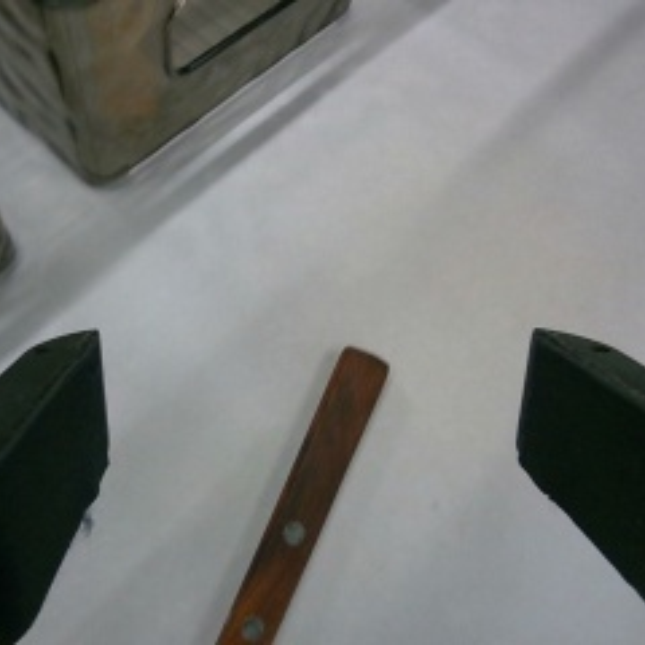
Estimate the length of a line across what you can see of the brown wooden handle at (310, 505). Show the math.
True size ~ 1.5 cm
Endpoints: (283, 494), (327, 513)
Size in pixels = sqrt((327 - 283)**2 + (513 - 494)**2) = 48 px
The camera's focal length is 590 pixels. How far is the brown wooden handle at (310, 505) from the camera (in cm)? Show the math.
Distance = focal length * true size / size in pixels = 590 * 1.5 / 48 = 18.4 cm
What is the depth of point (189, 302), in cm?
19.8
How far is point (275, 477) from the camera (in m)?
0.18
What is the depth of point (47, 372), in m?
0.08
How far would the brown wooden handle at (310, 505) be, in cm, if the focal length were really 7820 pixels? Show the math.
Distance = focal length * true size / size in pixels = 7820 * 1.5 / 48 = 244.4 cm
